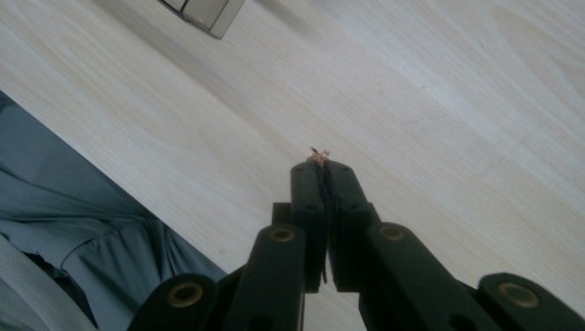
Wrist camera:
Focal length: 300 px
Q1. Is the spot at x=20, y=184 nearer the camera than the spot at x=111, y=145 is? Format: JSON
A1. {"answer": false}

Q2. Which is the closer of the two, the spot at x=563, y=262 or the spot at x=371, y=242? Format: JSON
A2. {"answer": "spot at x=371, y=242"}

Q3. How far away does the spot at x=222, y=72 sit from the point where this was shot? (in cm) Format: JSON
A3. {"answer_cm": 21.1}

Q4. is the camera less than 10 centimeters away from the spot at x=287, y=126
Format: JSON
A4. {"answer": false}

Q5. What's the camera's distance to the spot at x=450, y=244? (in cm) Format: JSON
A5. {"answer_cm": 20.8}

